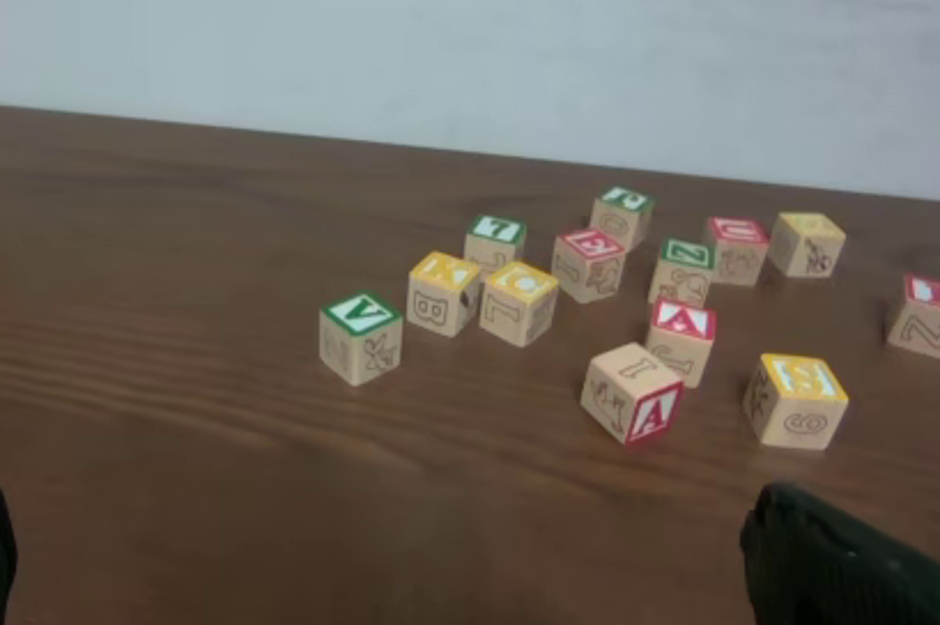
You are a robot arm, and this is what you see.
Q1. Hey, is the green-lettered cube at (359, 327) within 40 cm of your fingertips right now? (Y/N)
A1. Y

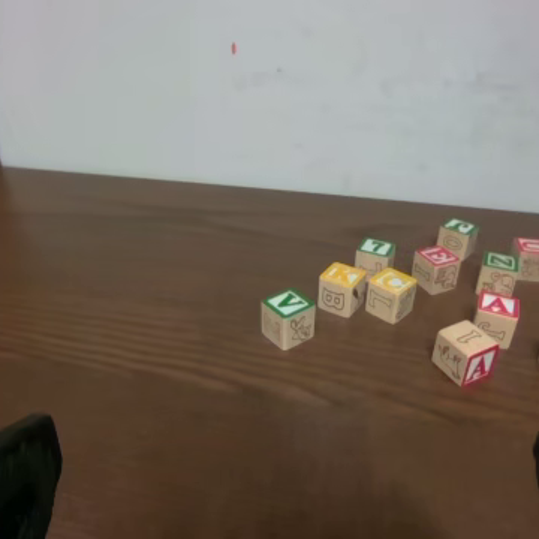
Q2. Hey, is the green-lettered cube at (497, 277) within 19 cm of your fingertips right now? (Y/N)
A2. N

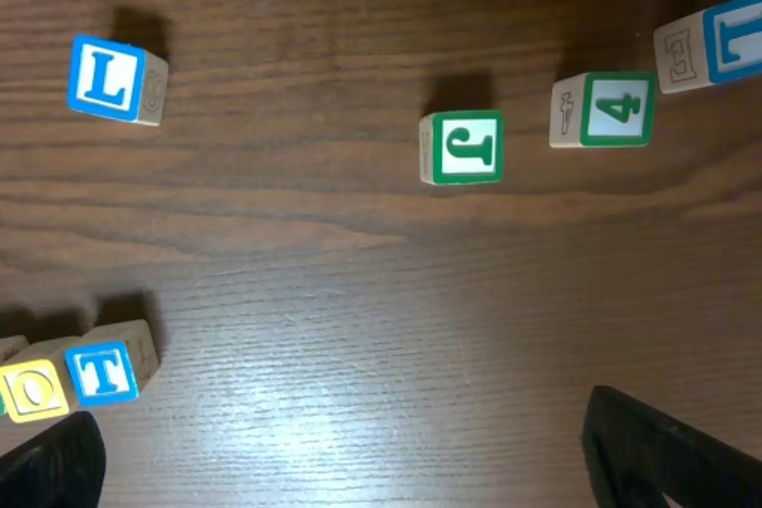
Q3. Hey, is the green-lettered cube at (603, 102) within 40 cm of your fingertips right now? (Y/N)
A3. Y

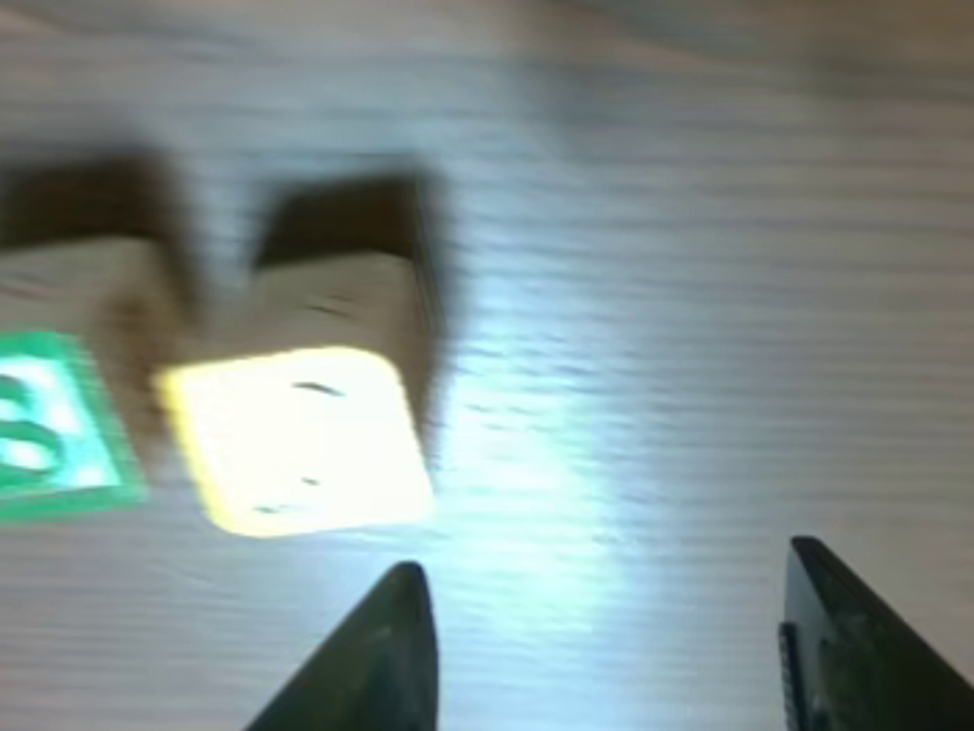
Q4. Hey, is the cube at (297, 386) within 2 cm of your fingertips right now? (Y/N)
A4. N

